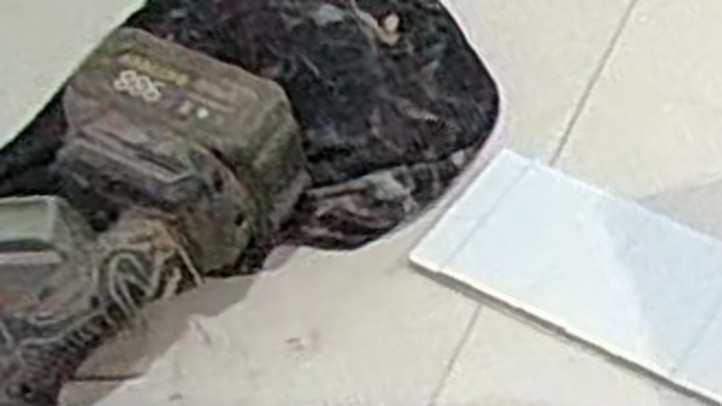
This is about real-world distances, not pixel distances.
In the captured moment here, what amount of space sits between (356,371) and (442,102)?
0.174m

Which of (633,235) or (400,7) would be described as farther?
(400,7)

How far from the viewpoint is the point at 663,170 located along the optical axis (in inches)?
28.37

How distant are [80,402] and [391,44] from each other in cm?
26.3

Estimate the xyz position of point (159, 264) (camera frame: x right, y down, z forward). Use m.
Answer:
(-0.094, 0.029, 0.618)

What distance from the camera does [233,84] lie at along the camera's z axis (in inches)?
25.11

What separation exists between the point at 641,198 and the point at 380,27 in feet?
0.578

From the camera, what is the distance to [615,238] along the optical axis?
0.681 meters

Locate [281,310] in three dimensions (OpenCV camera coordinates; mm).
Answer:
(-40, 54, 665)

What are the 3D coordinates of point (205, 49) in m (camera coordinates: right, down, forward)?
(-0.079, -0.078, 0.677)

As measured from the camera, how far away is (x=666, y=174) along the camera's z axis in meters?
0.719

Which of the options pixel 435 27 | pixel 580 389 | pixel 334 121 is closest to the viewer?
pixel 580 389

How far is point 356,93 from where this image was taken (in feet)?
2.307

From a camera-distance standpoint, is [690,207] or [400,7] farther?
[400,7]

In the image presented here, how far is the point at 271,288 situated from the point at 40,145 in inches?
6.13

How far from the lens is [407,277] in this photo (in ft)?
2.210

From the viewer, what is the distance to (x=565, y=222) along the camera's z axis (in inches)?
27.02

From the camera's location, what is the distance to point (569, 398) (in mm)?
623

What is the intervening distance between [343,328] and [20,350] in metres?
0.157

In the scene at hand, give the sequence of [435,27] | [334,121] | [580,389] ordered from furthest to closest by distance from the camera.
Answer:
1. [435,27]
2. [334,121]
3. [580,389]

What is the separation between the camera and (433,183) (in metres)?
0.705

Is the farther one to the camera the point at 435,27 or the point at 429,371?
the point at 435,27

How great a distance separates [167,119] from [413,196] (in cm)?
14.2
